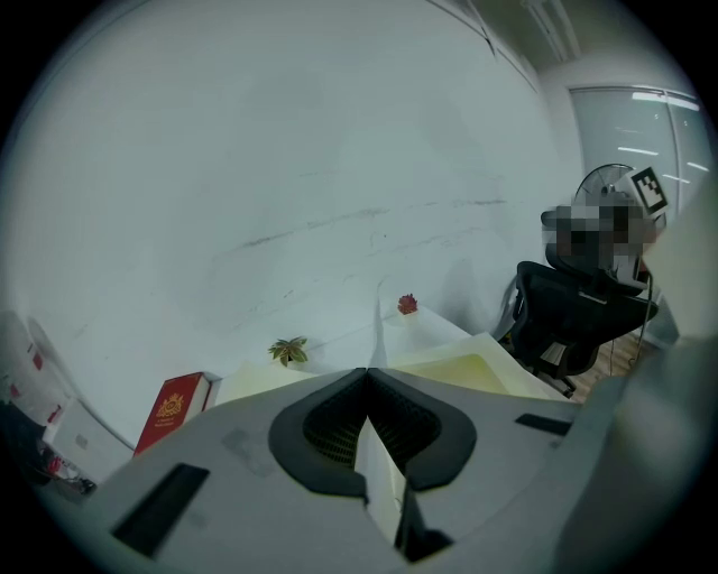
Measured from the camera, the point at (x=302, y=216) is 13.1 inches away.
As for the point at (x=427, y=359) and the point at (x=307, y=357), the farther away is the point at (x=307, y=357).
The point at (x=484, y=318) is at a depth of 32.2 inches.
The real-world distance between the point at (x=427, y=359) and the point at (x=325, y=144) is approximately 19.0 inches.
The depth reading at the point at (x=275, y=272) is 13.7 inches.
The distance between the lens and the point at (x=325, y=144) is 11.7 inches.
